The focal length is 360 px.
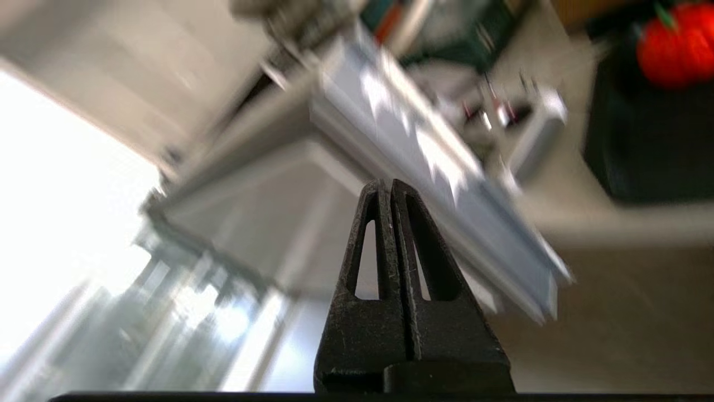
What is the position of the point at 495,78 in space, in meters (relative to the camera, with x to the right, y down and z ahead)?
(0.265, -0.234, 0.690)

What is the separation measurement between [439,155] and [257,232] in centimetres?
33.9

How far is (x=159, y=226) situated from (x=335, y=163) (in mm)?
561

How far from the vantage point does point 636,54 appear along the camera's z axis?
480 millimetres

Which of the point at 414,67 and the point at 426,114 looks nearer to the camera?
the point at 426,114

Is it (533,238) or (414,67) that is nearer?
(533,238)

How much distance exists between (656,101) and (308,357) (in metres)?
0.801

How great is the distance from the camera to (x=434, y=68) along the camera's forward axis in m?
0.817

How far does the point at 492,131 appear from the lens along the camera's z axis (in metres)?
0.552

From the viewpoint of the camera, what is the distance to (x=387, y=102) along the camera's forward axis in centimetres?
30.2

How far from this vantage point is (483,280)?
1.394 ft

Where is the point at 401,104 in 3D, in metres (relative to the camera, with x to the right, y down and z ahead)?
(0.039, -0.083, 0.314)

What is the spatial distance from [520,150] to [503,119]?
0.074 metres

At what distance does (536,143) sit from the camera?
0.506 m

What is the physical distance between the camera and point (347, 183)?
333 millimetres

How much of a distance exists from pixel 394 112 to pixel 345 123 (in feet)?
0.165

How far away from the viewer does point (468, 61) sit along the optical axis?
0.749m

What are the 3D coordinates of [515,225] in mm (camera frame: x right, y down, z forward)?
(183, 30, 413)

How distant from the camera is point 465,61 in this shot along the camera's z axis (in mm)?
751

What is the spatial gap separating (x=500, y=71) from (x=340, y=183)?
20.57 inches
